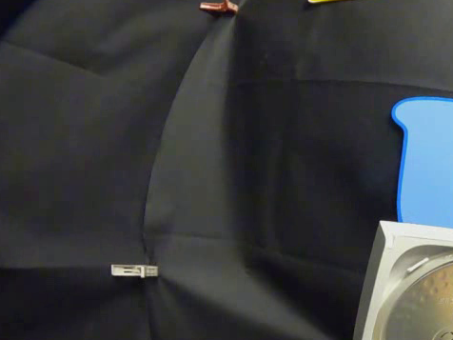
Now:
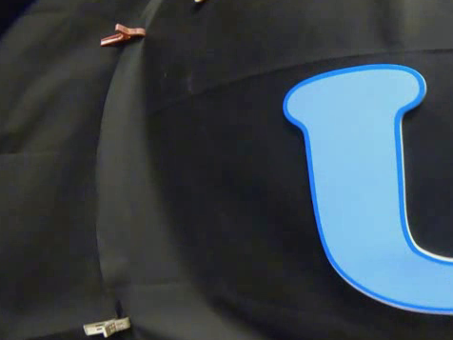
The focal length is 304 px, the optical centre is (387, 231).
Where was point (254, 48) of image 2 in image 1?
[369, 62]
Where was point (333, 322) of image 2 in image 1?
hidden
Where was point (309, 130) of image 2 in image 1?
[409, 132]
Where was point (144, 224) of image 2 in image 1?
[203, 179]
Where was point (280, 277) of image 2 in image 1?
[342, 238]
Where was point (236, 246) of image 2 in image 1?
[305, 209]
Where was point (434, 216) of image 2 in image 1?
out of view
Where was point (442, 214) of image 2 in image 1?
out of view
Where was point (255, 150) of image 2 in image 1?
[354, 136]
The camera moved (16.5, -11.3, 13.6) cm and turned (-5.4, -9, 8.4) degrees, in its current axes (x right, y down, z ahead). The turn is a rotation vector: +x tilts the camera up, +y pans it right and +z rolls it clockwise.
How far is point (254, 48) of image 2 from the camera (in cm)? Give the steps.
Match in image 1: (369, 62)
Lens distortion: too large to triangulate
Depth by eye ≈ 31.5 cm
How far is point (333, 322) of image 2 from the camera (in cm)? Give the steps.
Match in image 1: hidden, so can't triangulate
Depth by eye ≈ 43.8 cm
